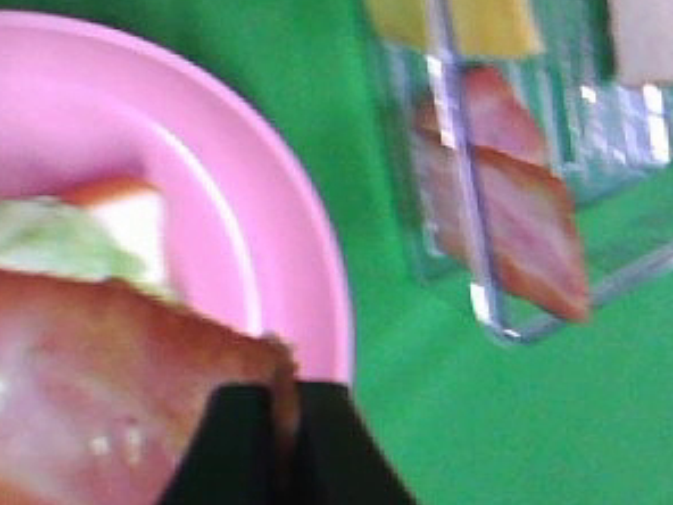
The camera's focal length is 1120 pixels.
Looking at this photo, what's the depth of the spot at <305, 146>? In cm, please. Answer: 34.0 centimetres
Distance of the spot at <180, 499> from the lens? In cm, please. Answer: 9.3 centimetres
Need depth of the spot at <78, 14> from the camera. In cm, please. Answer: 29.3 centimetres
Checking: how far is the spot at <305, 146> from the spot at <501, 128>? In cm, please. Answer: 7.2 centimetres
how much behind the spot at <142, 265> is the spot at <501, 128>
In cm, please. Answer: 8.0 centimetres
